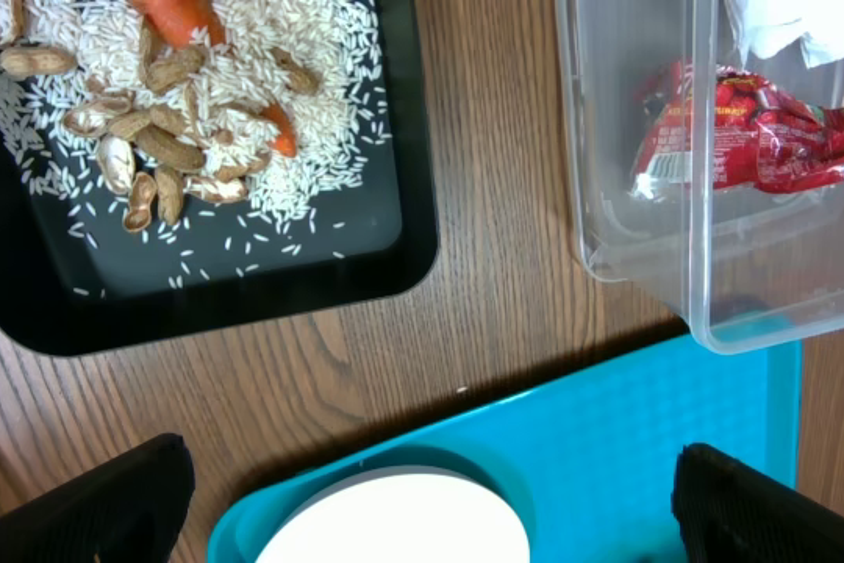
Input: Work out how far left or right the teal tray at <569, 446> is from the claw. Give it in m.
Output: right 0.092
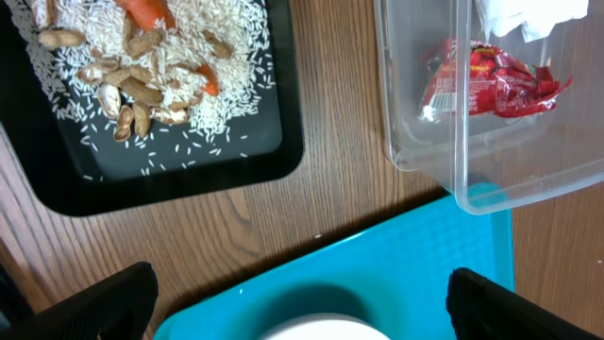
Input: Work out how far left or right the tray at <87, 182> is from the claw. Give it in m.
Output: left 0.174
